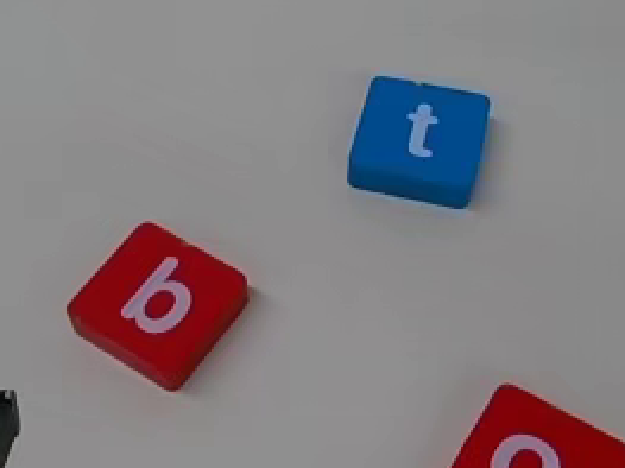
[request] How wide should I open the fingers to get around the blue block?
[reply] Around 30 millimetres across.
